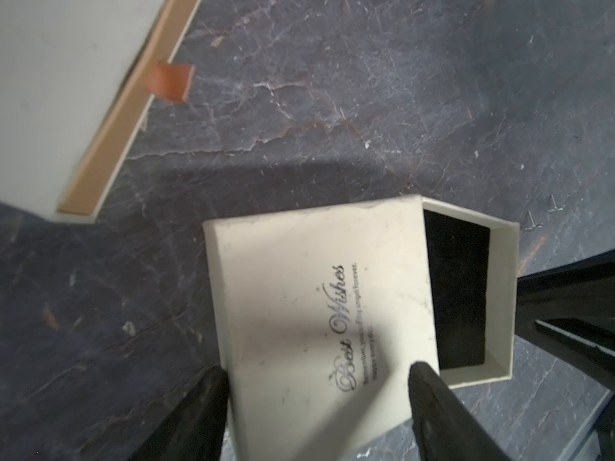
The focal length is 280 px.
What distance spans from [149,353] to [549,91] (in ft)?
1.024

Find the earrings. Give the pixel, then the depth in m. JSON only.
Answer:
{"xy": [532, 223], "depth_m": 0.206}

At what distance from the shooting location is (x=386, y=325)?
102 mm

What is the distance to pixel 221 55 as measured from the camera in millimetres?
112

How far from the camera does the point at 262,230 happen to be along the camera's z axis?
0.272ft

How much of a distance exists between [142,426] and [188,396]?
0.036 m

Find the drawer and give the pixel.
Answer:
(504,283)

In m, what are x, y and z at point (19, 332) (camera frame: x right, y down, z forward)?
(-0.086, 0.028, 0.088)

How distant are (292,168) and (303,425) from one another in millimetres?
90

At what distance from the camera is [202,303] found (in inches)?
4.33

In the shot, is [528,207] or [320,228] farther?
[528,207]

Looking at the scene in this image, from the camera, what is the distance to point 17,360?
8.8 cm

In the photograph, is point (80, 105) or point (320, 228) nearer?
point (80, 105)

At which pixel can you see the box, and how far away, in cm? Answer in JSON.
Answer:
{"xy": [304, 301], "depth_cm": 8.8}

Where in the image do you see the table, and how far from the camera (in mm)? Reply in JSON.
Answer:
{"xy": [390, 87], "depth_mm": 148}

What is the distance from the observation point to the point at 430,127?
0.161 m

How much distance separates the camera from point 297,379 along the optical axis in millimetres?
87

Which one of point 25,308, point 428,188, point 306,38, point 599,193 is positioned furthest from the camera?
point 599,193

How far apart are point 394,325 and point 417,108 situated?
115mm

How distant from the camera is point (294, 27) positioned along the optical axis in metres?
0.125

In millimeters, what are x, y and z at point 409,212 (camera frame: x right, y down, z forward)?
(39, -7, 107)
